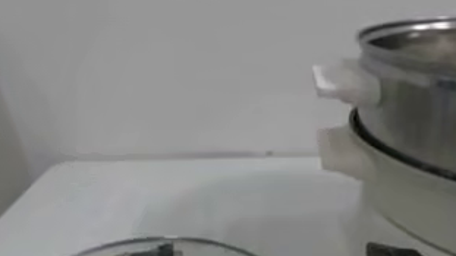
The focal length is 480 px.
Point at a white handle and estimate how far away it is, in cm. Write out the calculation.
Pixel: (345, 82)
Opposite edges: (314, 83), (379, 83)
Span in the image = 379 - 314 = 65 px
Actual span: about 4.7 cm
Distance from the camera = focal length * actual span / span in the image = 480 * 4.7 / 65 = 34.7 cm
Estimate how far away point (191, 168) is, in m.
0.69
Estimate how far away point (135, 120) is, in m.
0.71
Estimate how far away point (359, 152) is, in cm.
37.5
